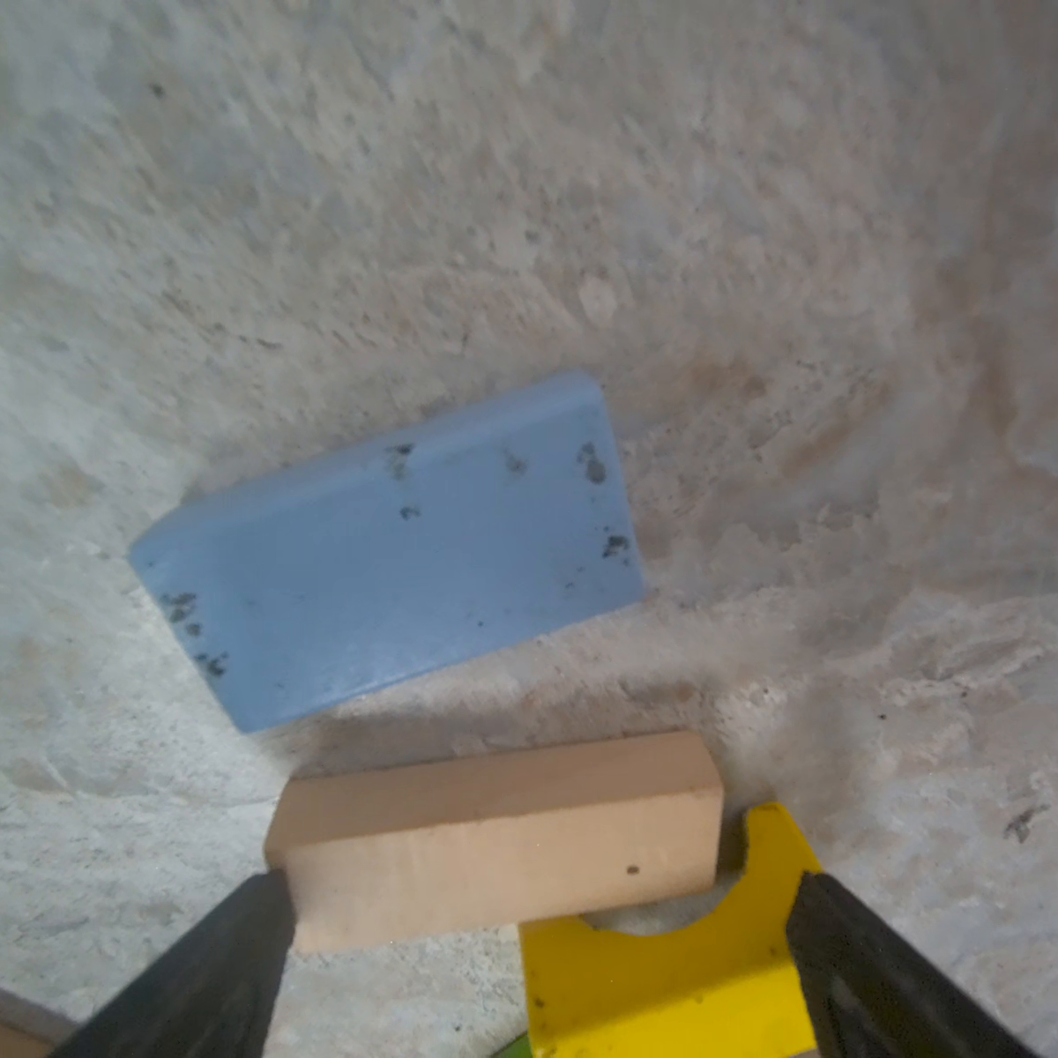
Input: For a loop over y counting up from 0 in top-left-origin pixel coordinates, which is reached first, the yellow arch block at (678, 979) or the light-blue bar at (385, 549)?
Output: the light-blue bar
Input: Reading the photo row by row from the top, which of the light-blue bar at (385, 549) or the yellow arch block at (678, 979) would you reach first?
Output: the light-blue bar
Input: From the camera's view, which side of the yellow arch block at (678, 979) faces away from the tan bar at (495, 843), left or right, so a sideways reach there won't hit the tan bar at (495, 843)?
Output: right
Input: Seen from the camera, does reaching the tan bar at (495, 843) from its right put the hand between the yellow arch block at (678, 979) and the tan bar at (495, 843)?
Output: yes
